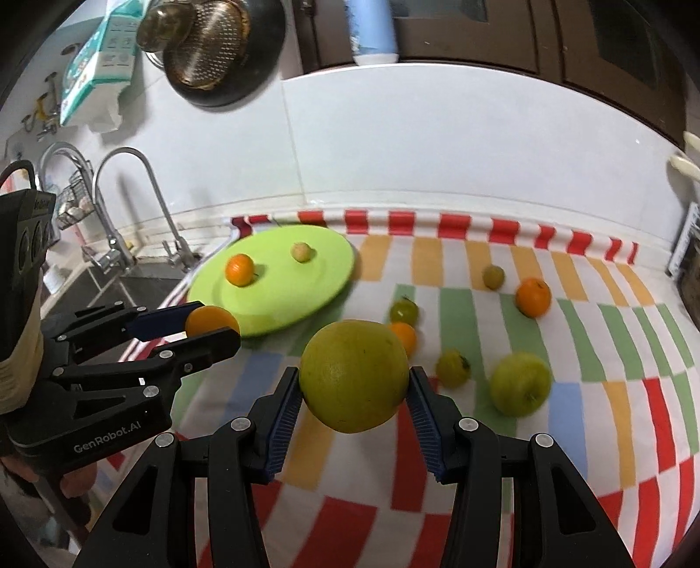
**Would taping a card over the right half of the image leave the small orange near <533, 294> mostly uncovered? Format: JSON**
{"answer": "no"}

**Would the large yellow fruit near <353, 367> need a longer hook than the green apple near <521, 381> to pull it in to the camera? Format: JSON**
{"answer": "no"}

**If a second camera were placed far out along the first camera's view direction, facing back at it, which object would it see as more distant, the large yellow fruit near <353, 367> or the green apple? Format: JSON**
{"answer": "the large yellow fruit"}

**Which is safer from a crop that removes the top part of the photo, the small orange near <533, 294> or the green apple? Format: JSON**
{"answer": "the green apple"}

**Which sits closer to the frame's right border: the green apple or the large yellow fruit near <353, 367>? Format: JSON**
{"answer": "the green apple"}

